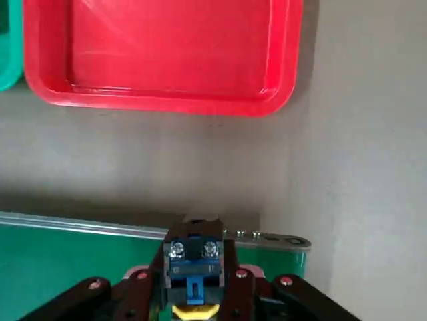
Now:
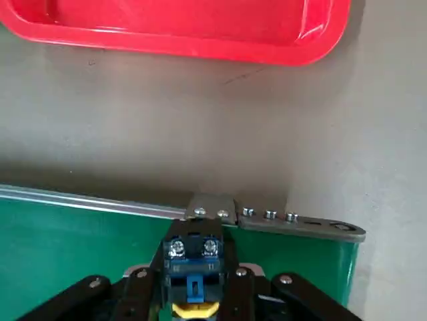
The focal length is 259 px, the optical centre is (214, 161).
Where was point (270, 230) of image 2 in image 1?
[238, 246]
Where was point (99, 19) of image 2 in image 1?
[106, 82]
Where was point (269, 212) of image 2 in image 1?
[238, 232]
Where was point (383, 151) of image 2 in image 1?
[335, 178]
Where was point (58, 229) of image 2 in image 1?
[80, 249]
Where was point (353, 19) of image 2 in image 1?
[304, 75]
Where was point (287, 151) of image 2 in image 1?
[258, 180]
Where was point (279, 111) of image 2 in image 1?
[250, 148]
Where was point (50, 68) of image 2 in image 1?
[68, 120]
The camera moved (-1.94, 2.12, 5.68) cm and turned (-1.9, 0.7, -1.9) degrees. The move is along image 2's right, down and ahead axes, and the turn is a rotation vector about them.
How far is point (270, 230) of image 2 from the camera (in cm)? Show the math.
In image 1: (238, 246)
Lens distortion: small
Corrected for the turn = (238, 246) rotated by (1.9, -0.7, 1.9) degrees = (232, 237)
Shift in x = 232 - 270 = -38 px
Pixels from centre = 232 - 214 = 18 px
Depth = (focal length * move right - pixels from centre * move ahead) / shift = (259 * (-1.94) - 18 * 5.68) / (-38) = (-502.46 - 102.24) / (-38) = -604.7 / (-38) = 15.9 cm
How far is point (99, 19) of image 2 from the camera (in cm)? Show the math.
In image 1: (106, 82)
Lens distortion: small
Corrected for the turn = (106, 82) rotated by (1.9, -0.7, 1.9) degrees = (104, 68)
Shift in y = 68 - 19 = 49 px
Pixels from centre = 68 - 161 = -93 px
Depth = (focal length * move down - pixels from centre * move ahead) / shift = (259 * 2.12 - (-93) * 5.68) / 49 = (549.08 - (-528.24)) / 49 = 1077.32 / 49 = 22.0 cm
